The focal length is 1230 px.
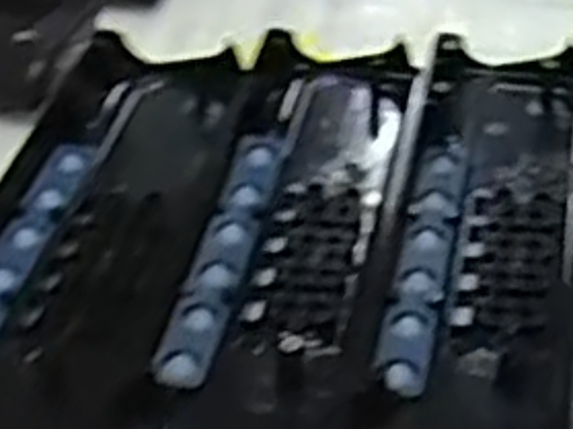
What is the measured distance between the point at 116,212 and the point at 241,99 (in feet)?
0.283

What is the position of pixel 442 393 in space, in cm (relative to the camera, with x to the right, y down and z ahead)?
(4.9, 5.7, 38.6)

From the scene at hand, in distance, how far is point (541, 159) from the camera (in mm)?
475

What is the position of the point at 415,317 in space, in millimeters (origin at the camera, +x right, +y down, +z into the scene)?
(43, 34, 411)

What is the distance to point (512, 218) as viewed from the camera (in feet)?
1.448

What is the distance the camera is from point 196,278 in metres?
0.431

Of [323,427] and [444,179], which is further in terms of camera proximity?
[444,179]

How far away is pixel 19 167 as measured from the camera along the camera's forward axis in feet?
1.551

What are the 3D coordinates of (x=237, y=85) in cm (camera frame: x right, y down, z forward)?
(-2.0, -5.4, 51.9)

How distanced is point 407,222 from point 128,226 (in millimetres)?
100

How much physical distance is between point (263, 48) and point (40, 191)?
113mm

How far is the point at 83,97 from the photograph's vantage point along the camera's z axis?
1.636ft

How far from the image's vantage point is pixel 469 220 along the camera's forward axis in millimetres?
443

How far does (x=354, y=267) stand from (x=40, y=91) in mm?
157

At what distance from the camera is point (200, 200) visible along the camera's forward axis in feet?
1.537

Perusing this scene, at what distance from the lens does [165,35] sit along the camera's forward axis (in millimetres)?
555

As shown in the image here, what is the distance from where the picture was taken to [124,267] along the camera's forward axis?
0.433 metres

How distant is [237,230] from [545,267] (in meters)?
0.111

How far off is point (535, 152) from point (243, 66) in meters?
0.129
